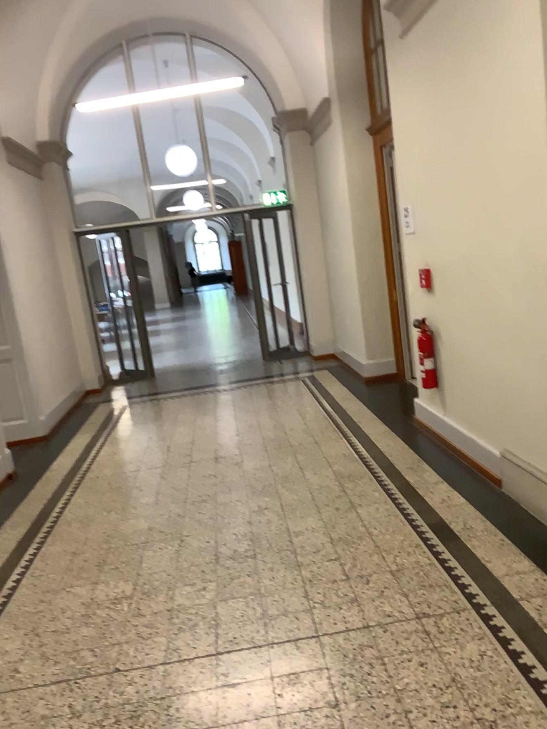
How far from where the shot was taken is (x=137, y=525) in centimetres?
394

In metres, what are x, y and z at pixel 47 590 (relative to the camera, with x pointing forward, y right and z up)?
(3.26, -1.12, -1.12)

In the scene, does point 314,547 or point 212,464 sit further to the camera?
point 212,464

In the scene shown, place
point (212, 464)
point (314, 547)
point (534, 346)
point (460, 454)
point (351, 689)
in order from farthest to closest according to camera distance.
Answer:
point (212, 464)
point (460, 454)
point (314, 547)
point (534, 346)
point (351, 689)

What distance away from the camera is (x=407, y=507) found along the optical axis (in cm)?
369

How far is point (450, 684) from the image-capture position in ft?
7.21

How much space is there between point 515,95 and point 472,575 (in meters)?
2.14

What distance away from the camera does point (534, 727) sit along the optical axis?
197 centimetres

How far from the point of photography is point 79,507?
4.38 m

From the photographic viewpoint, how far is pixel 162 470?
194 inches

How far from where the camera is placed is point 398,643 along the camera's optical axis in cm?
245

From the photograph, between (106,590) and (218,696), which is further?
(106,590)

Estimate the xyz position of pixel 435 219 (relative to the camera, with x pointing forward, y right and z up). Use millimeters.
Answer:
(4269, 1049, 941)

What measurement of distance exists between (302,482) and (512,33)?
2791 millimetres

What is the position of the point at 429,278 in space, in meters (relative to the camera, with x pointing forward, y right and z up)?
(4.54, 1.07, 0.60)

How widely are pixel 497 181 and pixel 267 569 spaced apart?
87.2 inches

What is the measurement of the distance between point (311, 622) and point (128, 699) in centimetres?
76

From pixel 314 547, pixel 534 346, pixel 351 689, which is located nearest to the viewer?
pixel 351 689

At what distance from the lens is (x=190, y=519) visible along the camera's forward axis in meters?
3.93

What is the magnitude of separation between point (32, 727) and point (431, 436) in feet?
10.9

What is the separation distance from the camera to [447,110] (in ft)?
12.4

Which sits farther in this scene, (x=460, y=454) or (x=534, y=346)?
(x=460, y=454)

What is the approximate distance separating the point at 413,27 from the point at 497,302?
1.96 metres
